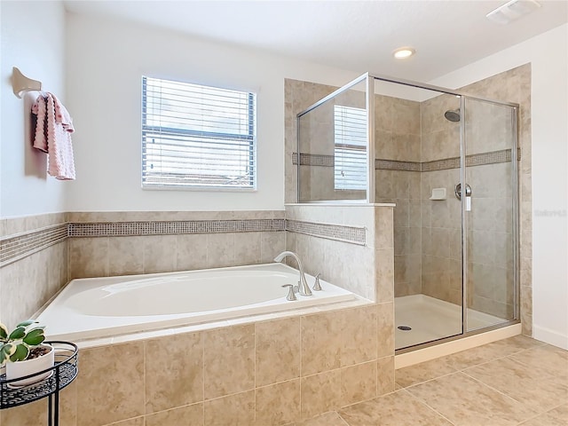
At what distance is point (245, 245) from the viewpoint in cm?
284

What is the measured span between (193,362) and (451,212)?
8.14ft

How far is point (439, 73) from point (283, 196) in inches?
84.8

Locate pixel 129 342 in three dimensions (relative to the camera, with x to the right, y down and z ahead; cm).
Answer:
(-66, 55, 136)

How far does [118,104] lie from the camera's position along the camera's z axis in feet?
7.97

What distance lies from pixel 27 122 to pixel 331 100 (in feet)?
6.52

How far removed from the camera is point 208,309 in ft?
7.86

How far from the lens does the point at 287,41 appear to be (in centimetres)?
267

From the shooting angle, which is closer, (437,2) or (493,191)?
(437,2)

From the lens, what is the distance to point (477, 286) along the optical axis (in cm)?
272

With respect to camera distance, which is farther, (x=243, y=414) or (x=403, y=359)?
(x=403, y=359)

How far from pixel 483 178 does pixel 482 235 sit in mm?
490

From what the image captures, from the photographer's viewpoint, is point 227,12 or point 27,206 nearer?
point 27,206

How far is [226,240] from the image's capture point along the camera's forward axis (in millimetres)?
2768

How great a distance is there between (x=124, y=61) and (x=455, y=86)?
3.12m

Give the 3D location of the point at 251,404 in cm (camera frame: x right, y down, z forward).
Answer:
(-16, 95, 157)

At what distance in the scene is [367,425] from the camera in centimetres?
162

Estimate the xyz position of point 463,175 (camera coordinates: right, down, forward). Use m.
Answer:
(1.53, -0.32, 2.70)

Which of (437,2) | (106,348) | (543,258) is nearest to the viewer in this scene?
(106,348)

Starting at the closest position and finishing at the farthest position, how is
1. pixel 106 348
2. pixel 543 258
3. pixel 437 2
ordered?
pixel 106 348 < pixel 437 2 < pixel 543 258

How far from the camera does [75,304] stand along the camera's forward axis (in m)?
1.88

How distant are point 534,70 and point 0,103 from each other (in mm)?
3545

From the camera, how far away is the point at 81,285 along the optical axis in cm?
220
